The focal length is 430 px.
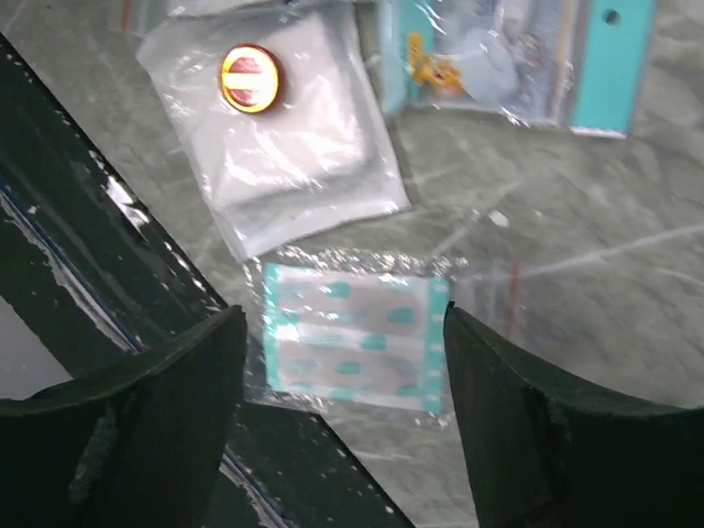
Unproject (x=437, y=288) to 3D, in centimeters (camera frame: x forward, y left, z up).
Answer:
(19.4, -3.4, -1.2)

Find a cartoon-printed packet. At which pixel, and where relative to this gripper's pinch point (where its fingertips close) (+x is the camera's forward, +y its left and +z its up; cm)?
(506, 55), offset (0.0, -5.6, 9.0)

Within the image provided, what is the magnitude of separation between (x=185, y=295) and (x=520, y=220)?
0.171 meters

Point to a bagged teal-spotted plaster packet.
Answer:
(354, 336)

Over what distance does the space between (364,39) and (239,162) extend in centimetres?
7.2

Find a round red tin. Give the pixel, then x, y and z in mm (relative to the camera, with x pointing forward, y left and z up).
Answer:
[251,79], at (168, 42, 71)

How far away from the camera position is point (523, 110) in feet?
0.513

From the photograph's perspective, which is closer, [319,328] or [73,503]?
[73,503]

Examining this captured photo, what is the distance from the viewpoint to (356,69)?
7.00 inches

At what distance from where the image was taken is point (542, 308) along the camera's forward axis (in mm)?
186

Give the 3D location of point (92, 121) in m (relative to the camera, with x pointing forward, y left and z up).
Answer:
(0.219, 0.137, 0.072)

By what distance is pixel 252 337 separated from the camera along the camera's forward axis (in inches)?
8.93

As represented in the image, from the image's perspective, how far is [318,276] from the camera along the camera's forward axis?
20.7 cm

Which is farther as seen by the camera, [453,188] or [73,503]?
[453,188]

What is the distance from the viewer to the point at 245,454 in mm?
247

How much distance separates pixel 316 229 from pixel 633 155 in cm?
13.2

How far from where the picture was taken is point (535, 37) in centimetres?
14.8

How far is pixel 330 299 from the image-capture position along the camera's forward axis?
8.17 inches

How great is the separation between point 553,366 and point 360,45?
146 mm

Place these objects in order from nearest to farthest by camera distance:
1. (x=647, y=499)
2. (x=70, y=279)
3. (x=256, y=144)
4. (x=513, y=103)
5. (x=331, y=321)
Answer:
(x=647, y=499) < (x=513, y=103) < (x=256, y=144) < (x=331, y=321) < (x=70, y=279)
